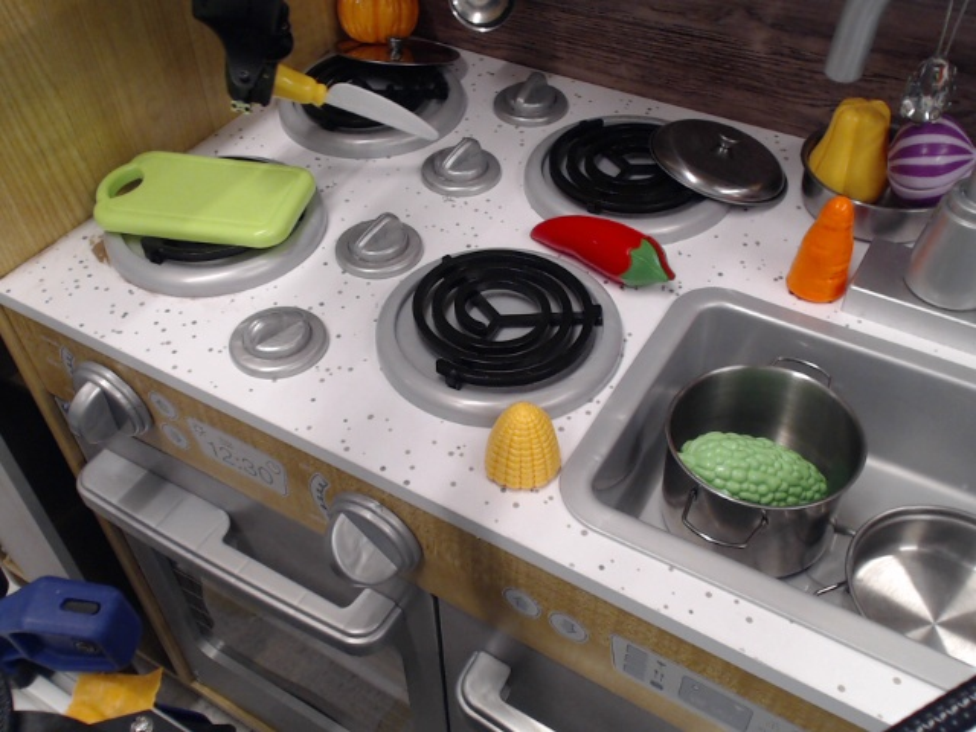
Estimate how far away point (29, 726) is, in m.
0.260
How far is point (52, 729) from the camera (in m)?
0.259
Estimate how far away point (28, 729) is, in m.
0.260
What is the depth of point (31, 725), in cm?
26.0
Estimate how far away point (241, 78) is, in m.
0.525
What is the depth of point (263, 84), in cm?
56.0
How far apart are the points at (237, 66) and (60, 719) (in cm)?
37.9
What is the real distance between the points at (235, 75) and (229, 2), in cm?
3.9
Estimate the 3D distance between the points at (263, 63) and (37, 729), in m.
0.403
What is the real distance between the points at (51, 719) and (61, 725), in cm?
0.4
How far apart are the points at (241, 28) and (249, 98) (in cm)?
3.9
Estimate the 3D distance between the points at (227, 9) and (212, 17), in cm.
1.3
